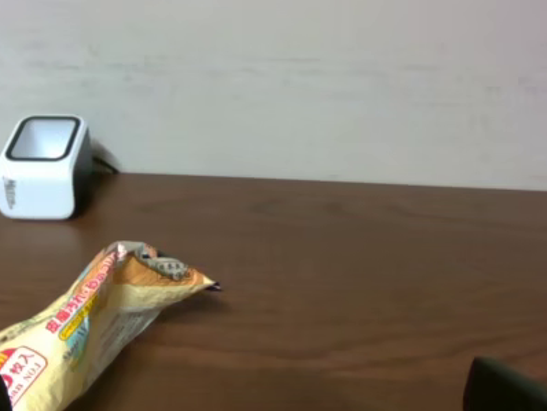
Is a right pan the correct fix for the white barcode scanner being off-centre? no
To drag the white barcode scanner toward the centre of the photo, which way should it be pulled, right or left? right
